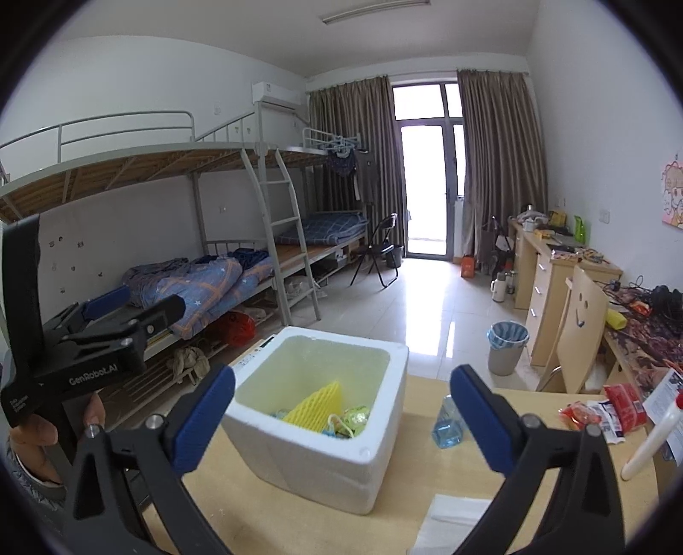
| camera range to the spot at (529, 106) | 7 feet. |
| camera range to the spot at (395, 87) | 9 feet. |
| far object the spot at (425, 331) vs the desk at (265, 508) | The spot at (425, 331). |
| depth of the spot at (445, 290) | 8 feet. |
